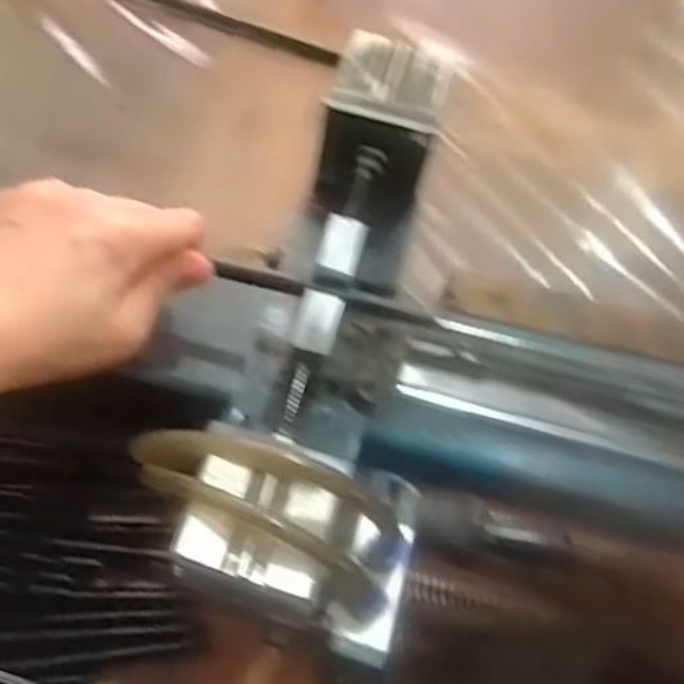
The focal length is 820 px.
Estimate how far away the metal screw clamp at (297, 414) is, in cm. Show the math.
Edge pixels: (378, 33), (331, 640)
Real size ≈ 27.3 cm
Apparent size = √((378 − 331)² + (640 − 33)²) = 609 px
Distance = focal length × real size ÷ apparent size = 820 × 27.3 ÷ 609 = 36.8 cm
